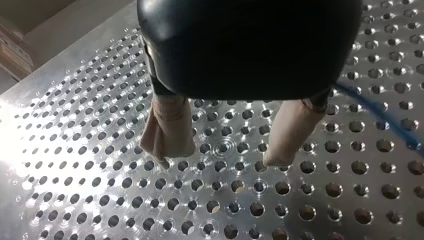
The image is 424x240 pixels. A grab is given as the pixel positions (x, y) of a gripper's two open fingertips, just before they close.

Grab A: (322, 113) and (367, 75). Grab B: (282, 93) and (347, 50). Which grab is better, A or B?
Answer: A

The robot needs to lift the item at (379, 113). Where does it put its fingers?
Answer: [[312, 80], [421, 130]]

